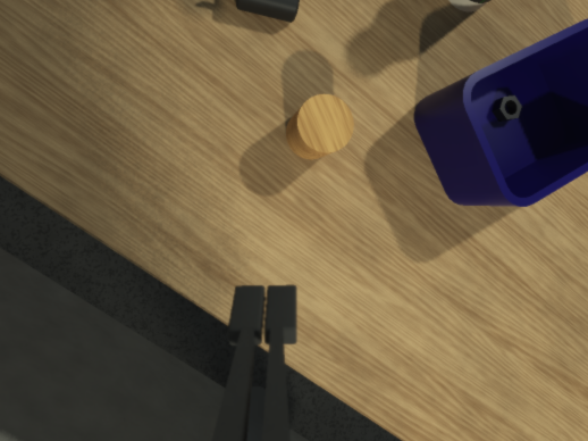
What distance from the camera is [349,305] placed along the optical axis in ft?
1.00

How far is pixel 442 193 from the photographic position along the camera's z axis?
0.32 m

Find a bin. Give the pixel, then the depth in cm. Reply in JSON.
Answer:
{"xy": [549, 127], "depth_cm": 33.0}

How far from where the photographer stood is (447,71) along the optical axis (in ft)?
1.02

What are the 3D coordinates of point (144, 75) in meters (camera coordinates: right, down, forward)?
(-0.106, -0.104, 0.266)

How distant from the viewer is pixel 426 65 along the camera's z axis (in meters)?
0.31

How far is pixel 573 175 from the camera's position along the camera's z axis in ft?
0.86

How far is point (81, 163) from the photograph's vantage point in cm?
26.1

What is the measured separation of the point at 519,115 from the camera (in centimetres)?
32.3

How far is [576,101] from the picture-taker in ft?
1.02

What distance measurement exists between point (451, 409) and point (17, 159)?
379 mm

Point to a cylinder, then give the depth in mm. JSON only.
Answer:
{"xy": [320, 127], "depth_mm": 248}

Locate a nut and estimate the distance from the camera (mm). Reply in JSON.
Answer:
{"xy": [511, 106], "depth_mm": 316}

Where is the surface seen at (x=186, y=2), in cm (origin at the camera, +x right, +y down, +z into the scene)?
(-7.8, -16.0, 26.8)
